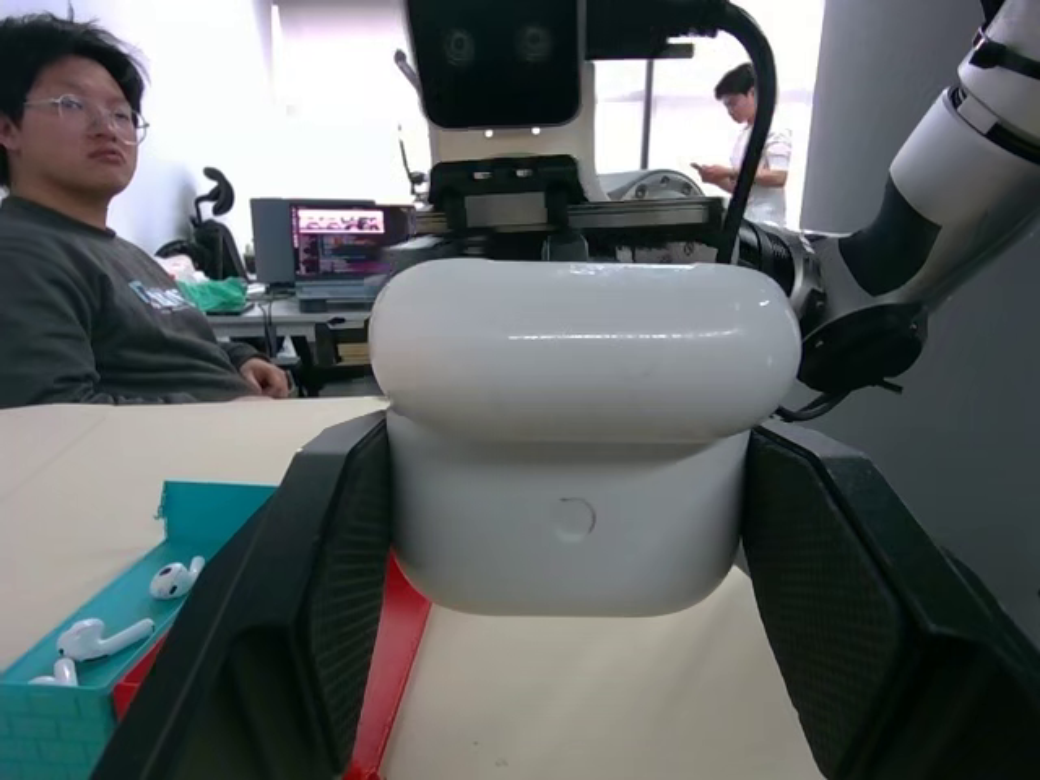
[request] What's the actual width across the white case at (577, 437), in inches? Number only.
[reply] 1.9
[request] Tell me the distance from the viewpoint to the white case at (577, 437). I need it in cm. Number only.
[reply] 7.8
